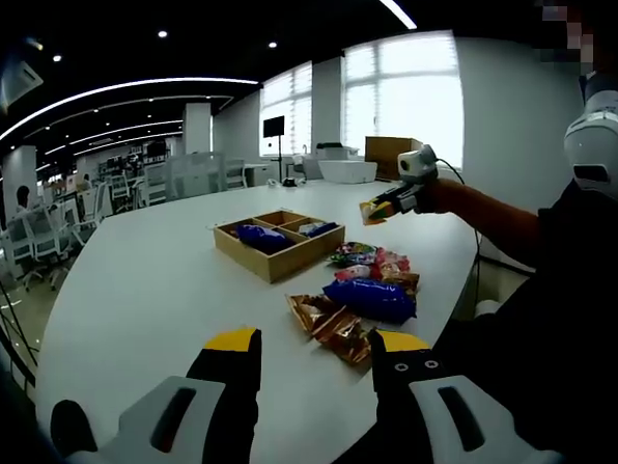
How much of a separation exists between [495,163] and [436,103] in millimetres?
937

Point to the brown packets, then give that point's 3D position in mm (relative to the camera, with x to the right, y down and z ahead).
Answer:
[332,326], at (25, 103, 221)

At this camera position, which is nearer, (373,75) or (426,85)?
(426,85)

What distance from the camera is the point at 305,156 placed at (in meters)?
2.96

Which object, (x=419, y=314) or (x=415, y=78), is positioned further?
(x=415, y=78)

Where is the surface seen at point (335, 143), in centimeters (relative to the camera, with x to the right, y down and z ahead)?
(32.0, -107.5, 249.2)

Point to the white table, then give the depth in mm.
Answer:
[145,290], 283 mm

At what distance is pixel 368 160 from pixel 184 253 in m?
1.84

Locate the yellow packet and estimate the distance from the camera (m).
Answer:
(367, 212), 0.403 m

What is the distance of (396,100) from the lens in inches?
85.54

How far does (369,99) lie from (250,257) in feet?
9.54

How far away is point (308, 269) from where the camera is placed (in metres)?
0.38

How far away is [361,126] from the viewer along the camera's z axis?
2673 mm

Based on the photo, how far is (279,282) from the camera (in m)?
0.33

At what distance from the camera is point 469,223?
1.222 ft

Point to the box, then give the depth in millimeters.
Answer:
(277,258), 329 millimeters

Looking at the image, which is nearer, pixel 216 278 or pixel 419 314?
pixel 419 314

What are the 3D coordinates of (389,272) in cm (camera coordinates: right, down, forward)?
(12.7, 6.4, 32.4)

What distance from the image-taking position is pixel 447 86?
5.363ft

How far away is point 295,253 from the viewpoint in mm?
357

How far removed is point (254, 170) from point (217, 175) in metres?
2.14
